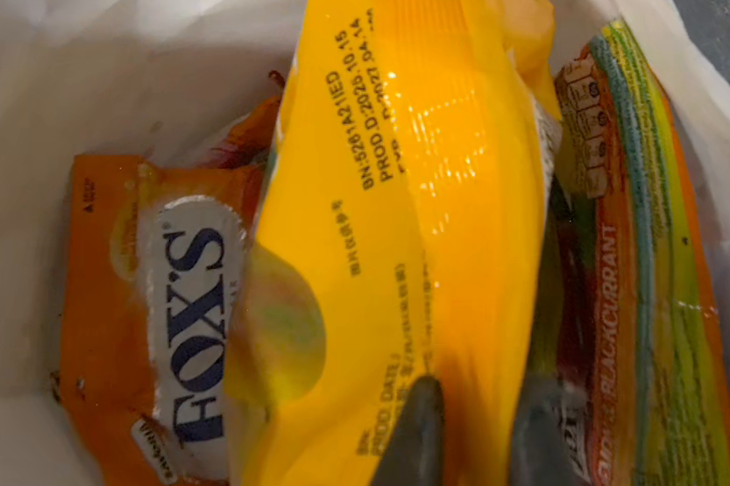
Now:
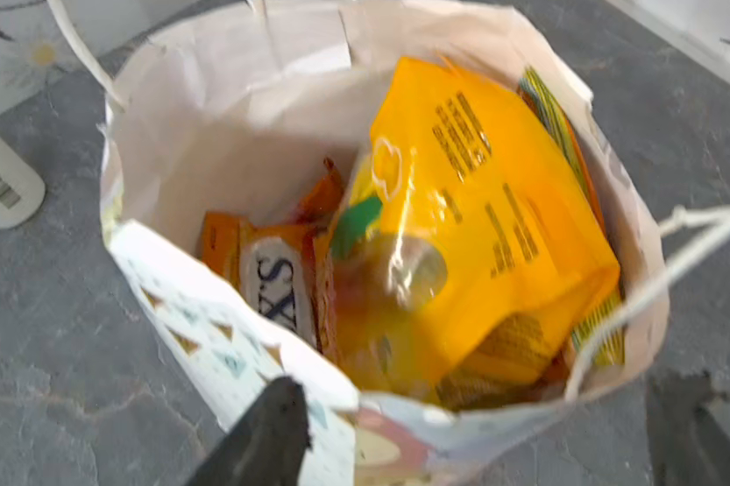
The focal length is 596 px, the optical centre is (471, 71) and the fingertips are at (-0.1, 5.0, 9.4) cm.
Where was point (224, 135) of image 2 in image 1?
[95, 55]
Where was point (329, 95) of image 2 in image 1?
out of view
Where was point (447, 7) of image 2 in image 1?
out of view
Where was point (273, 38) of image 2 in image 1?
out of view
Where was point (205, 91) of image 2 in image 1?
out of view
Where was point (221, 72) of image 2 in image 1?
out of view
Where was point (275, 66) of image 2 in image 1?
out of view
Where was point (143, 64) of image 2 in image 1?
out of view
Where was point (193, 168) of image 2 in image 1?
[40, 108]
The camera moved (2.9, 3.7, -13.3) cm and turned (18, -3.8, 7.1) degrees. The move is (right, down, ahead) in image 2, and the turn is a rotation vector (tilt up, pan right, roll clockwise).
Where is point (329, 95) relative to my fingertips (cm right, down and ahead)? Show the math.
Same point in image 1: out of view, so can't triangulate
Estimated depth ≈ 34.2 cm
Right of the camera = (x − centre x) × depth / focal length = (329 − 471) × 34.2 / 596 = -8.1 cm
Down from the camera = (y − centre y) × depth / focal length = (95 − 71) × 34.2 / 596 = 1.4 cm
Offset = (right, down, depth) − fingertips = (-8.1, 1.4, 34.2) − (-0.1, 5.0, 9.4) = (-8.0, -3.6, 24.8) cm
Is that point where the fingertips would close? no
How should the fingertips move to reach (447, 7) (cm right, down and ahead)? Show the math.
Same point in image 1: out of view, so can't triangulate
Estimated depth ≈ 29.9 cm
Right of the camera ≈ -1.2 cm
Down from the camera ≈ -3.0 cm
Offset = (right, down, depth) − fingertips = (-1.2, -3.0, 29.9) − (-0.1, 5.0, 9.4) = (-1.1, -8.0, 20.5) cm
Is that point where the fingertips would close? no
